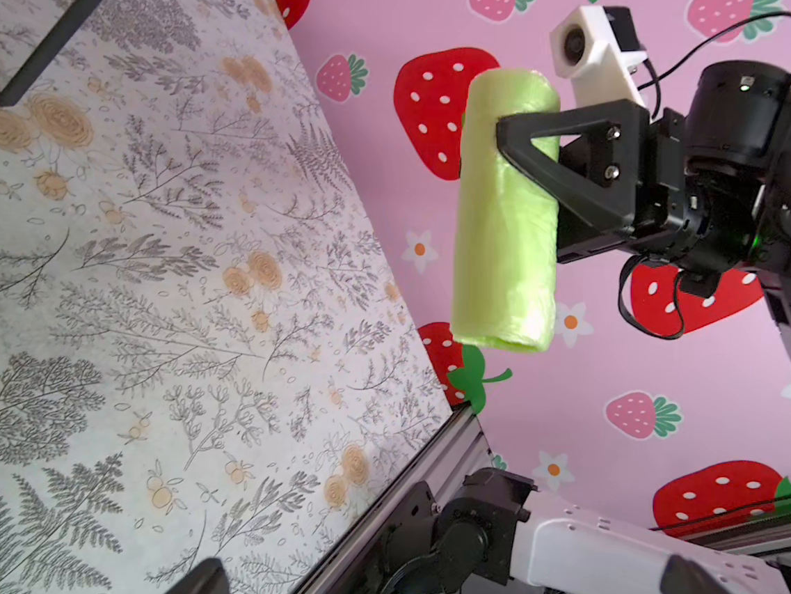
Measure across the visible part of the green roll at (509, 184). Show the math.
Actual size ≈ 14.1 cm
Edge pixels: (500, 349), (517, 69)
Size in the image = √((517 − 500)² + (349 − 69)²) = 281 px
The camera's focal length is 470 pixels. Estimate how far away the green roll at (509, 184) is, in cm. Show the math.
Depth = focal length × actual size ÷ size in the image = 470 × 14.1 ÷ 281 = 23.6 cm
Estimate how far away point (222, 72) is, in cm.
51.4
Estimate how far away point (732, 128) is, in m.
0.298
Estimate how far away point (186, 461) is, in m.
0.321
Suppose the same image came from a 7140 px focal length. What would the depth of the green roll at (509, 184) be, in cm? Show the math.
Depth = focal length × actual size ÷ size in the image = 7140 × 14.1 ÷ 281 = 358.3 cm
